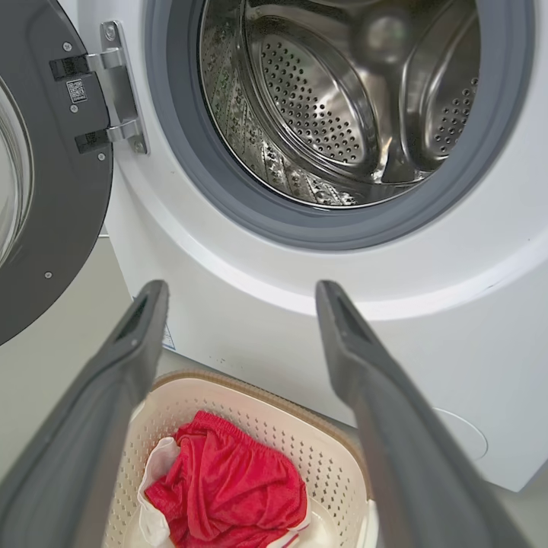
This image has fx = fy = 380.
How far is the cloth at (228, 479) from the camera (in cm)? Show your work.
Actual span ≈ 19.3 cm
Opposite edges: (144, 479), (301, 479)
Apparent span = 301 − 144 = 157 px
Depth = focal length × actual span ÷ apparent span = 380 × 19.3 ÷ 157 = 46.7 cm
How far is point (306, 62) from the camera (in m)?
0.67
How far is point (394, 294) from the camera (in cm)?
39.7
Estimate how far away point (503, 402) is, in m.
0.39
